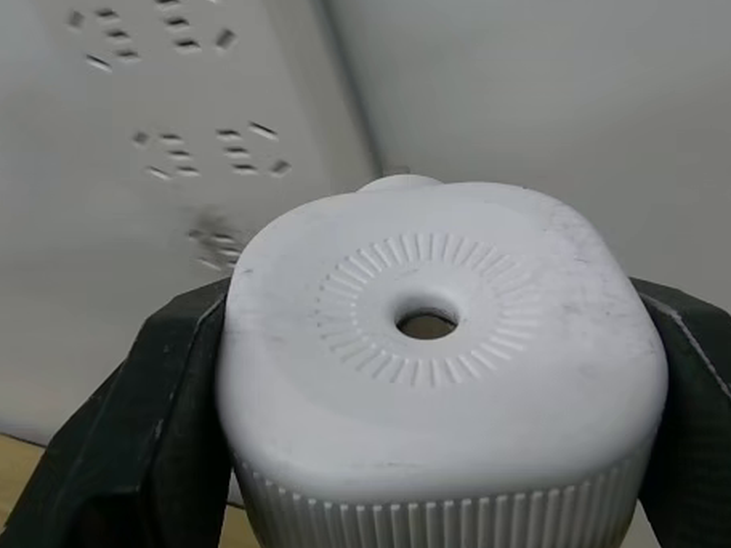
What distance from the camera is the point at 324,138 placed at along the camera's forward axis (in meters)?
0.198

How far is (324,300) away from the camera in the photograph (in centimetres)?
8.5

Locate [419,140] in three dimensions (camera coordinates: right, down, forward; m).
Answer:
(0.018, -0.046, 0.212)

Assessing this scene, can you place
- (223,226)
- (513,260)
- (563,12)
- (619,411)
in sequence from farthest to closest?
(223,226), (563,12), (513,260), (619,411)

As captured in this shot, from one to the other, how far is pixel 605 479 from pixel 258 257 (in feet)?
0.175

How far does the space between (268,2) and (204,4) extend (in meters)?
0.020

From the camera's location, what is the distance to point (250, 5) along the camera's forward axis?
0.561 ft

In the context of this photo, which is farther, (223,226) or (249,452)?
(223,226)

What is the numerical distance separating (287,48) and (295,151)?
0.035 meters

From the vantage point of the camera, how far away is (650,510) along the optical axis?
82mm

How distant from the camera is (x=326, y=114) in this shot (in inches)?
7.69

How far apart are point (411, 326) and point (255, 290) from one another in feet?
0.074

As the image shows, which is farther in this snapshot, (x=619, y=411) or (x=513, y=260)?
(x=513, y=260)

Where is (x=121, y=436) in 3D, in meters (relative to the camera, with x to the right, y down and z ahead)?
(-0.024, 0.016, 0.063)

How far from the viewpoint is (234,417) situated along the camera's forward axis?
0.240 ft

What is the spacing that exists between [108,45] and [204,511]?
17.4cm

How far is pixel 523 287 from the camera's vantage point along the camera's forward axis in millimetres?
84

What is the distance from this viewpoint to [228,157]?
0.705ft

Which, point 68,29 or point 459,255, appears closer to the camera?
point 459,255

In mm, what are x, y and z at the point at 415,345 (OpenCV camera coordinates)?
(6, 9, 78)

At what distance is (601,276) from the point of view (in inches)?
3.26

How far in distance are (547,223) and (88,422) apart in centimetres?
6.6

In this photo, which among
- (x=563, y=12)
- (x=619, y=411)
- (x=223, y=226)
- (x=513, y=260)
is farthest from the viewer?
(x=223, y=226)
